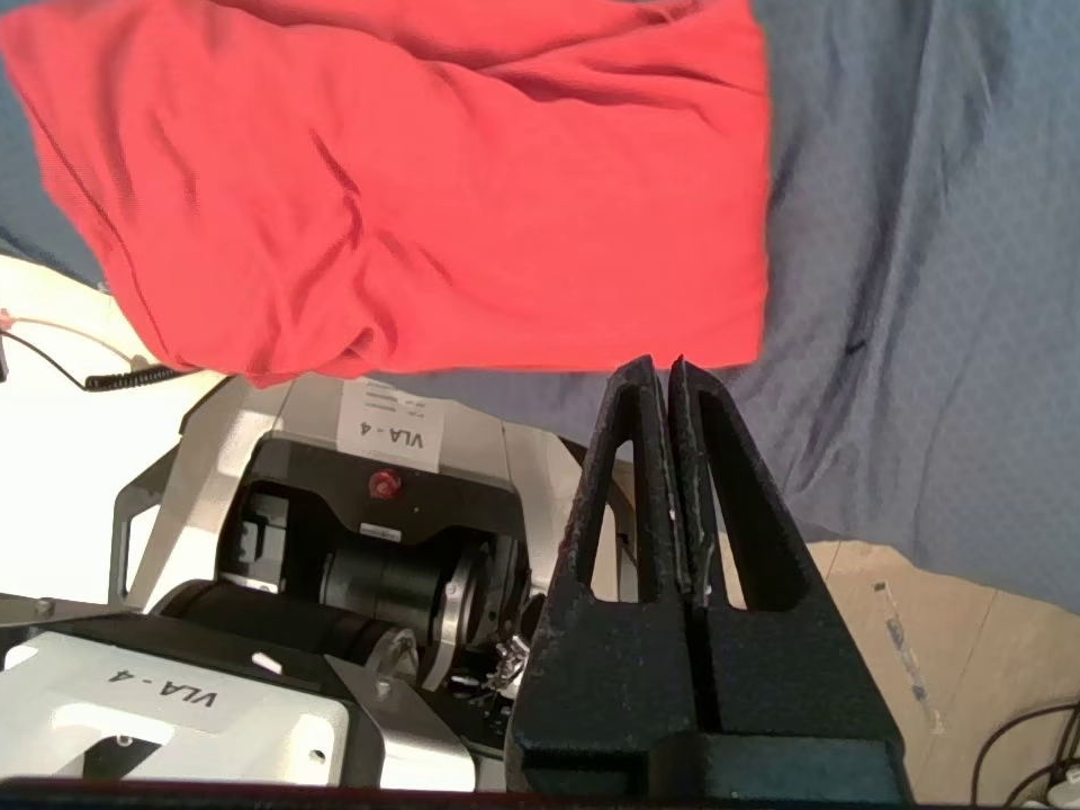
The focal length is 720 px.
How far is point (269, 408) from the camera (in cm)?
78.4
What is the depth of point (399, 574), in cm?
77.1
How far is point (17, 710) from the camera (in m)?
0.364
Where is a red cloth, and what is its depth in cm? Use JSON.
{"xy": [378, 183], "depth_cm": 28.5}
